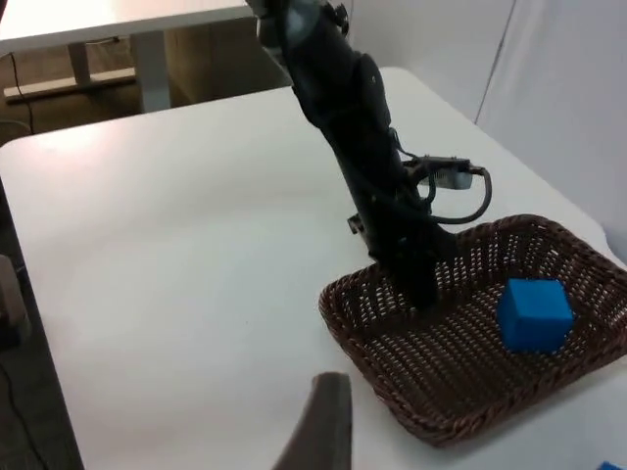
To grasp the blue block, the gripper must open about 7.9 centimetres.
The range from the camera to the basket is 61.2 centimetres.
